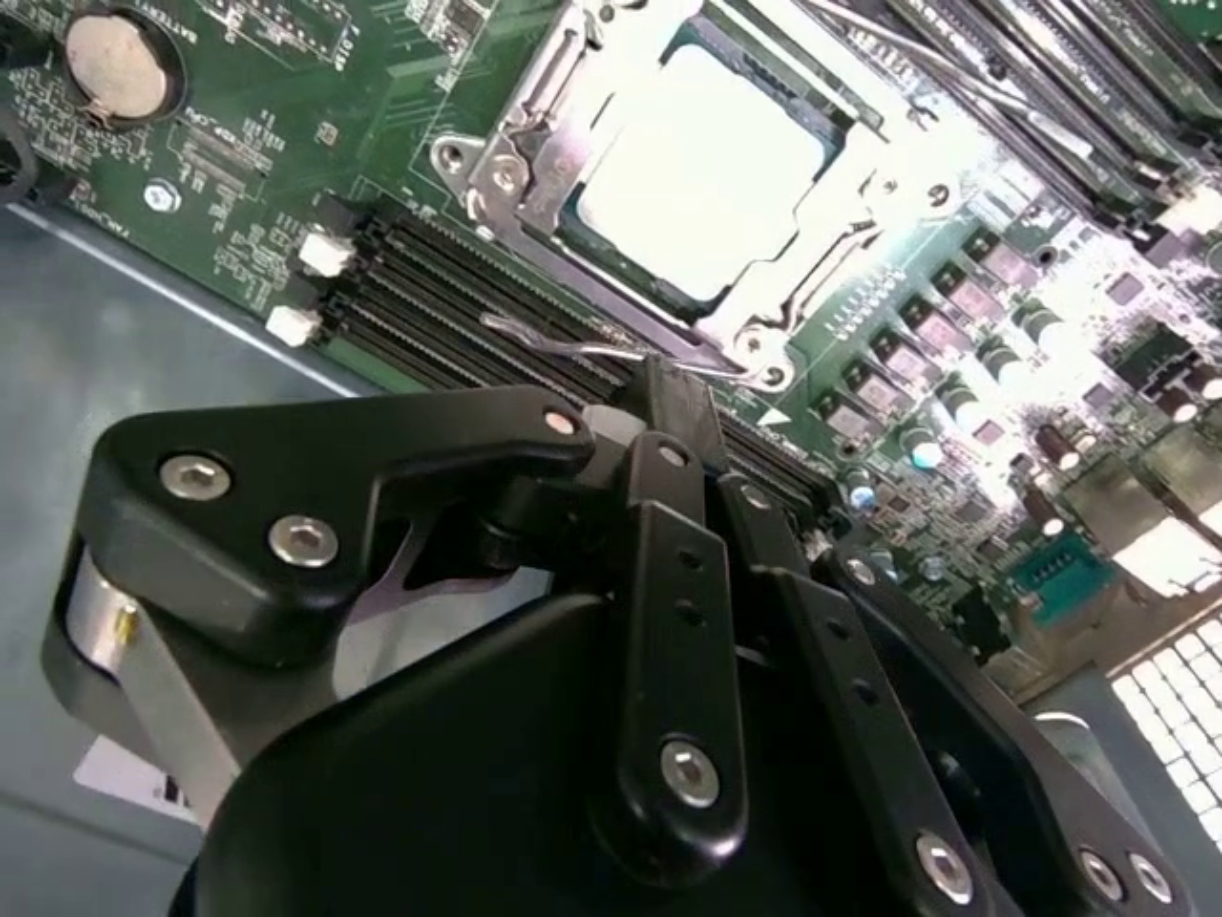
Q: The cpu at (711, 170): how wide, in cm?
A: 4.4 centimetres
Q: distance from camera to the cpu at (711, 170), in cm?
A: 16.2 centimetres
